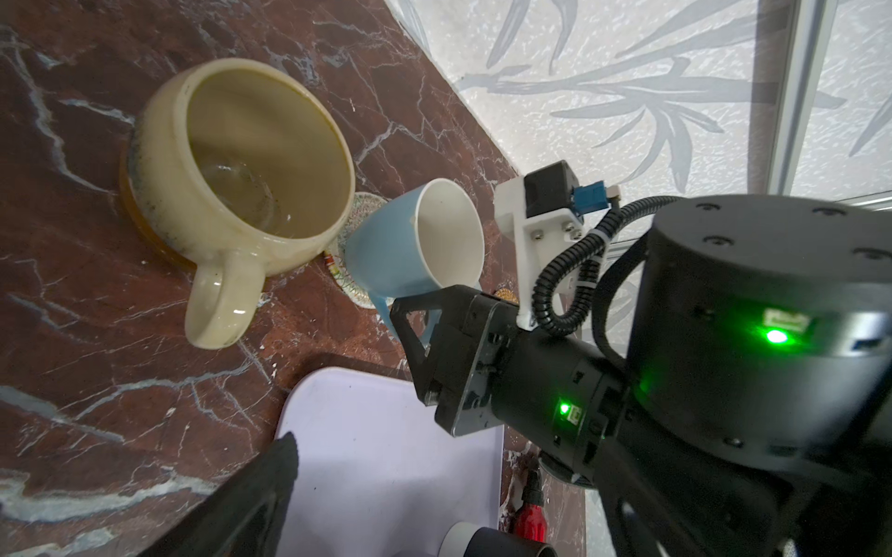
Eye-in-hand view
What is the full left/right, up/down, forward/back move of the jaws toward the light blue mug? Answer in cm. Left: 1.8 centimetres, up: 0.9 centimetres, forward: 13.4 centimetres
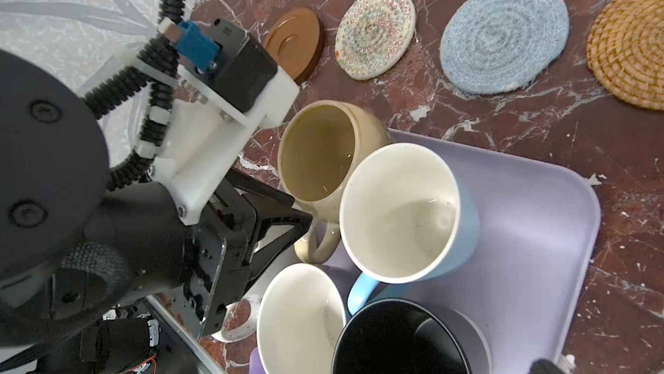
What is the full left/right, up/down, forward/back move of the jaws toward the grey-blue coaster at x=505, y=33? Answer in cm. Right: 13.9 centimetres, up: 6.6 centimetres, forward: 26.4 centimetres
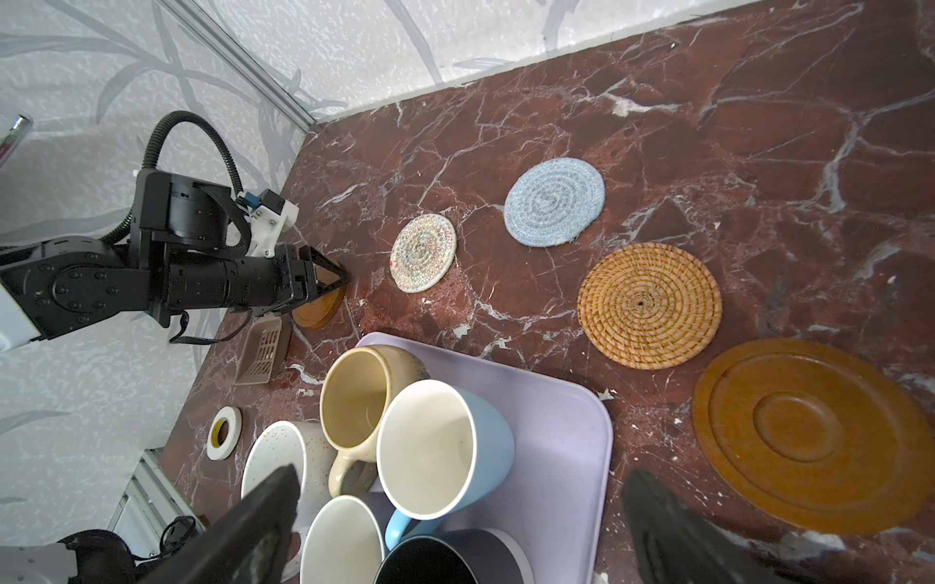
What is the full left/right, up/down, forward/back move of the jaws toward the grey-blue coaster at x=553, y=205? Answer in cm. Right: 11.2 centimetres, up: 0.6 centimetres, forward: 29.9 centimetres
